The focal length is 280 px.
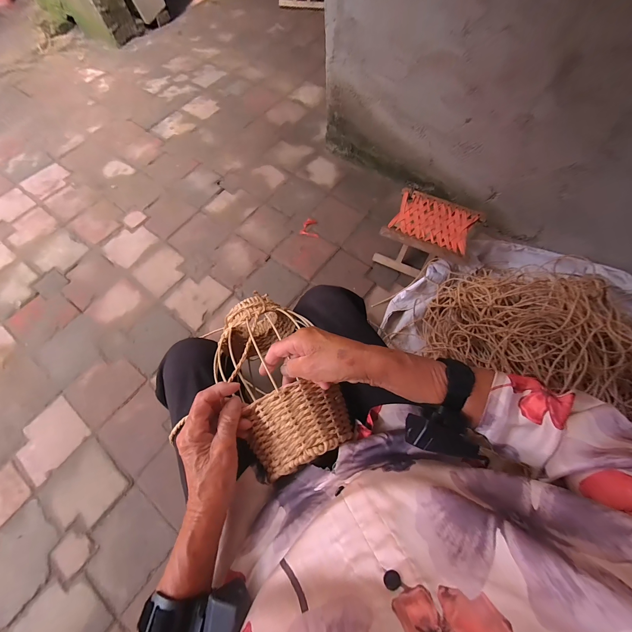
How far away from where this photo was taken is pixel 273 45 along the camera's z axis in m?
1.756

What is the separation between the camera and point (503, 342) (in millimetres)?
800

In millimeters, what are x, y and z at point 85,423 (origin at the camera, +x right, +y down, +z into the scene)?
(-716, 333, 856)

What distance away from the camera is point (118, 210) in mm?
1251

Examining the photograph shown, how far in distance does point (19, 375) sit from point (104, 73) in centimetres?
182.3

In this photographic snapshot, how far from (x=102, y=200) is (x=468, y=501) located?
1.683 m

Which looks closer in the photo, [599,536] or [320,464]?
[599,536]

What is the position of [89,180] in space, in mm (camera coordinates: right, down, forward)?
(-1083, -646, 1317)

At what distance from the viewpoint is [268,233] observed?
113.9cm

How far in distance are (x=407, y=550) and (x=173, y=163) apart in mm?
1647

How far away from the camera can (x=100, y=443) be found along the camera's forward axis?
83.9 cm

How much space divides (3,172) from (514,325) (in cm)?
232.5

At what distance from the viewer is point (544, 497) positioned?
20.9 centimetres

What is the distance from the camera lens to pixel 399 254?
1.046 m

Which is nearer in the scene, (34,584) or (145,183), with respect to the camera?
(34,584)

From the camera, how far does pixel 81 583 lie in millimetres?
718

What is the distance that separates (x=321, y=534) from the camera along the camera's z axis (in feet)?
0.802

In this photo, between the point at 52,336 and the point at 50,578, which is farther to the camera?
the point at 52,336

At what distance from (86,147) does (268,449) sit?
1854 millimetres

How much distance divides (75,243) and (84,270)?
167mm

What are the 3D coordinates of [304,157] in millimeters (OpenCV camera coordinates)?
(-55, -769, 1333)

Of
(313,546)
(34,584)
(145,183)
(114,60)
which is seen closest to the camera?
(313,546)

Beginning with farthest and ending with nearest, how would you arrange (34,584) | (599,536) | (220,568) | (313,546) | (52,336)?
(52,336)
(34,584)
(220,568)
(313,546)
(599,536)
